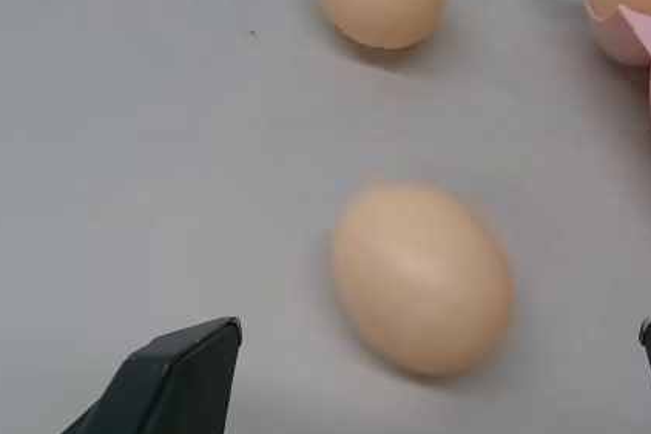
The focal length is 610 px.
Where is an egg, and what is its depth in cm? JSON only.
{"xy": [423, 280], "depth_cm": 13.0}
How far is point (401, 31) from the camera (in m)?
0.184
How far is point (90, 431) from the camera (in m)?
0.064
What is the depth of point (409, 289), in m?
0.130
